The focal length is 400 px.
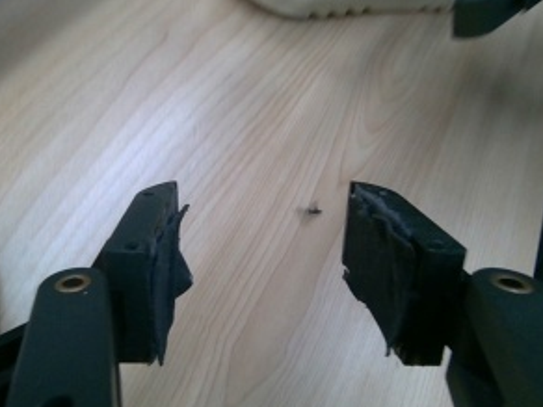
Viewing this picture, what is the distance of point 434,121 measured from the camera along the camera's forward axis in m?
0.275

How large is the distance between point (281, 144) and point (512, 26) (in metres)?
0.263

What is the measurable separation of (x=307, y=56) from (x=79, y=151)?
5.97 inches

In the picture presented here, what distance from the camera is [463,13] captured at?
5.98 inches

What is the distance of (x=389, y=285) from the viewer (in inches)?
3.39

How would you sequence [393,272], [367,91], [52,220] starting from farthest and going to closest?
[367,91] → [52,220] → [393,272]

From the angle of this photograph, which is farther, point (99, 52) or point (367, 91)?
point (367, 91)

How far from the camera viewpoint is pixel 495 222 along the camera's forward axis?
0.855 feet

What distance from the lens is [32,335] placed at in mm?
55

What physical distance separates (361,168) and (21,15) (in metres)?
0.199

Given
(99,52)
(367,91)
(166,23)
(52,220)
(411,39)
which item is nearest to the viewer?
(52,220)

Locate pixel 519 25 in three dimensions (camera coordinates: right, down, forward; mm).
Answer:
(206, -150, 365)

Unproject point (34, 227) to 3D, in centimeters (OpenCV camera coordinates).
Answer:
(-9.9, 1.0, 15.7)

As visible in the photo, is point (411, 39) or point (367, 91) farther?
point (411, 39)

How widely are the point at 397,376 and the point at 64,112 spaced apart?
201 millimetres

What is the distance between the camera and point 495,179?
276 millimetres

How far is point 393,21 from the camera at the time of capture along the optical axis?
0.301m

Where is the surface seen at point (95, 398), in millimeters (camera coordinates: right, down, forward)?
(-22, 24, 47)

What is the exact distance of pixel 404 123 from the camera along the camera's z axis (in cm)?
26.4

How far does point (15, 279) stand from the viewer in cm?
14.7

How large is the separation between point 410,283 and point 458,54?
0.289 m

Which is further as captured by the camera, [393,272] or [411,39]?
[411,39]

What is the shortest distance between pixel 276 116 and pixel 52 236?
132 millimetres
